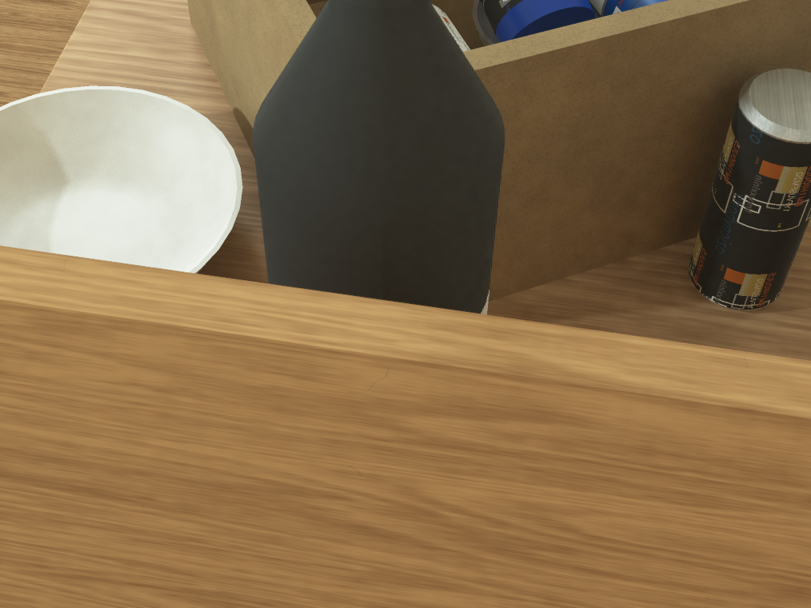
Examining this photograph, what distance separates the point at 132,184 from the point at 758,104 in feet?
1.187

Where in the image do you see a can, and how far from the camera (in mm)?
[757, 195], 606 mm

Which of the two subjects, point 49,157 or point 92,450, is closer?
point 92,450

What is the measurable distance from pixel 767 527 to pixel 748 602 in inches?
1.97

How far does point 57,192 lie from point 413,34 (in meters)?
0.403

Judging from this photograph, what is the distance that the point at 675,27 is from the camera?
0.572m

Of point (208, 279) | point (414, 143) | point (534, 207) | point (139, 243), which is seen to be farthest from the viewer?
point (139, 243)

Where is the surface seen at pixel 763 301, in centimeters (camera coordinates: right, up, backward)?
(19.6, 0.2, -66.7)

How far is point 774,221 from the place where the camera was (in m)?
0.616

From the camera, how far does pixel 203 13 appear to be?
2.527ft

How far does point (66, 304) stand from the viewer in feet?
1.151

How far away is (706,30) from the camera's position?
582 mm

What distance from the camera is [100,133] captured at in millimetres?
731

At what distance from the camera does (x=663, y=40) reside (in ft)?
1.888

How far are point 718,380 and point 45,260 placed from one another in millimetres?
198

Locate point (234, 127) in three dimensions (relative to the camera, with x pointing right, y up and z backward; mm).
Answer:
(-108, 111, -765)

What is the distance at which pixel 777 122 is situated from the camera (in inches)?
22.70

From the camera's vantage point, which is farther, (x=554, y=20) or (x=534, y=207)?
(x=554, y=20)
